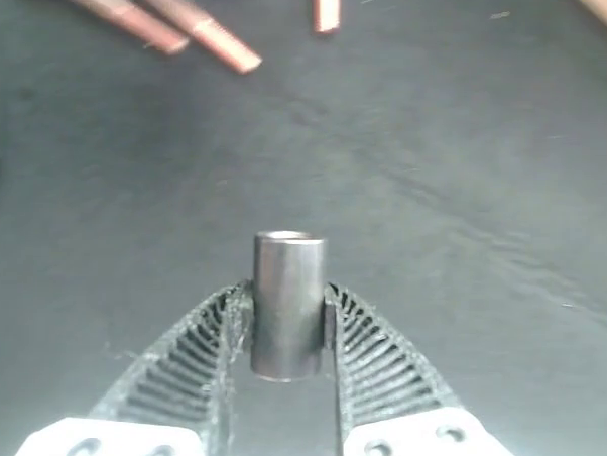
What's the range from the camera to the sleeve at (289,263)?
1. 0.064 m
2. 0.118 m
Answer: 2. 0.118 m
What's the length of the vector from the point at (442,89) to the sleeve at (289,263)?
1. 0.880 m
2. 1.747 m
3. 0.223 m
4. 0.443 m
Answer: 3. 0.223 m
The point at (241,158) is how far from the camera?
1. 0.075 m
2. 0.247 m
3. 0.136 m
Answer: 2. 0.247 m
